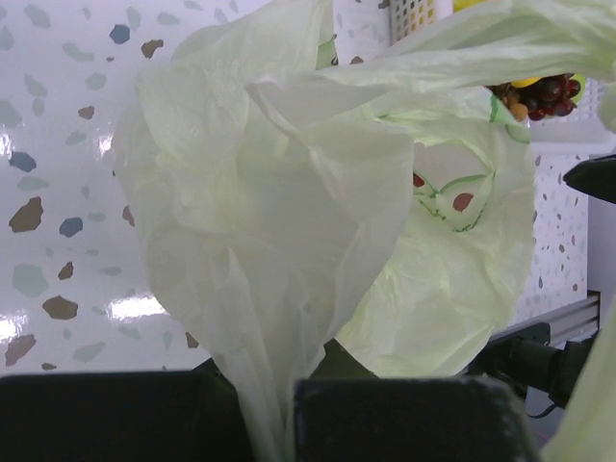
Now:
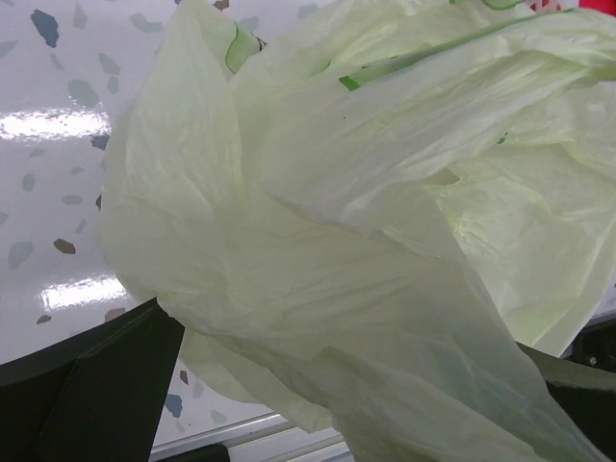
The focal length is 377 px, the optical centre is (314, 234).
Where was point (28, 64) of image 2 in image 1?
out of view
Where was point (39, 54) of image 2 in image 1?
out of view
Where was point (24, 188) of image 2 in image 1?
out of view
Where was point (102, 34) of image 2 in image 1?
[29, 57]
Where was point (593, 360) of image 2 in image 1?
[485, 375]
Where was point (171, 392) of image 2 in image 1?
hidden
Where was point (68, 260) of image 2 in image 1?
out of view
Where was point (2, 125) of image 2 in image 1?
out of view
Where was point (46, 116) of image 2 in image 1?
out of view
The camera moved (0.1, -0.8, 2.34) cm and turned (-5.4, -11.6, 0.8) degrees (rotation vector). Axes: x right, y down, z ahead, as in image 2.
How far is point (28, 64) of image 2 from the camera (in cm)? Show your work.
Same point in image 1: out of view, so can't triangulate
Depth by eye ≈ 23.1 cm
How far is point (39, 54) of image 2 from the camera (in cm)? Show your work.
Same point in image 1: out of view, so can't triangulate
Depth by eye ≈ 23.3 cm
